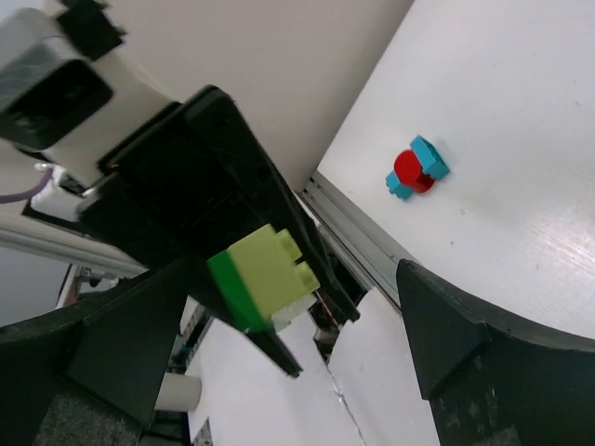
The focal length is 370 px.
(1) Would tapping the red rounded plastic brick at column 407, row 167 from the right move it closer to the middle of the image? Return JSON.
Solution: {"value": "yes"}
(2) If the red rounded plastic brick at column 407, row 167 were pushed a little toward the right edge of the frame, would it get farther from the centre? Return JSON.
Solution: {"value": "yes"}
